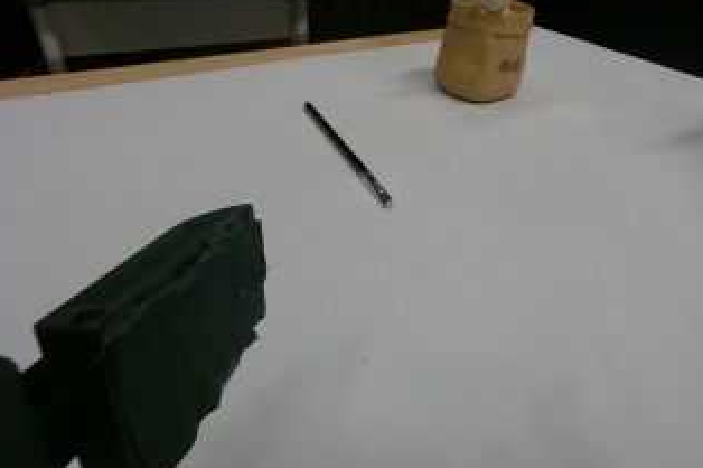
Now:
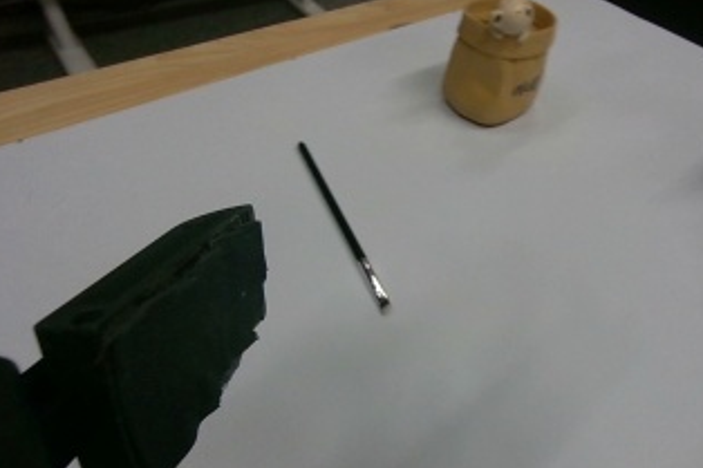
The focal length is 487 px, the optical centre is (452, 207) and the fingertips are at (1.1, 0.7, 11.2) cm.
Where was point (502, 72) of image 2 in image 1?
[488, 47]
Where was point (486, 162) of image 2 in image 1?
[478, 132]
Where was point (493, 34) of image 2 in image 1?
[479, 11]
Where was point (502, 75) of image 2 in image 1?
[488, 49]
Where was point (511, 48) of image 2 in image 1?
[495, 24]
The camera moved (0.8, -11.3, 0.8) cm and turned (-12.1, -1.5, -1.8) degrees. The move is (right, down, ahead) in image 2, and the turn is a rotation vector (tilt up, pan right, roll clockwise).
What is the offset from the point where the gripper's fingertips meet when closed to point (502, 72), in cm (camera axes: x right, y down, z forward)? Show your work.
In image 1: (488, 47)
Lens distortion: small
With the camera's turn undone = (488, 47) rotated by (12.1, 1.5, 1.8) degrees = (512, -76)
Parallax in y = -76 - 72 = -148 px
Pixels from centre = -76 - 207 = -283 px
Depth = (focal length × move down - pixels from centre × move ahead) / parallax = (487 × (-11.3) - (-283) × 0.8) / (-148) = (-5503.1 - (-226.4)) / (-148) = -5276.7 / (-148) = 35.7 cm
Right of the camera = (x - centre x) × depth / focal length = (502 - 452) × 35.7 / 487 = 3.7 cm
Down from the camera = (y - centre y) × depth / focal length = (72 - 207) × 35.7 / 487 = -9.9 cm
From the fingertips = (right, down, depth) - fingertips = (3.7, -9.9, 35.7) - (1.1, 0.7, 11.2) = (2.6, -10.6, 24.5) cm
Would the fingertips close on that exact spot? no
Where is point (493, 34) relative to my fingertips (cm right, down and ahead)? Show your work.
In image 1: (479, 11)
Lens distortion: small
With the camera's turn undone = (479, 11) rotated by (12.1, 1.5, 1.8) degrees = (504, -121)
Parallax in y = -121 - 34 = -155 px
Pixels from centre = -121 - 207 = -328 px
Depth = (focal length × move down - pixels from centre × move ahead) / parallax = (487 × (-11.3) - (-328) × 0.8) / (-155) = (-5503.1 - (-262.4)) / (-155) = -5240.7 / (-155) = 33.8 cm
Right of the camera = (x - centre x) × depth / focal length = (493 - 452) × 33.8 / 487 = 2.8 cm
Down from the camera = (y - centre y) × depth / focal length = (34 - 207) × 33.8 / 487 = -12.0 cm
From the fingertips = (right, down, depth) - fingertips = (2.8, -12.0, 33.8) - (1.1, 0.7, 11.2) = (1.7, -12.7, 22.6) cm
Would the fingertips close on that exact spot? no
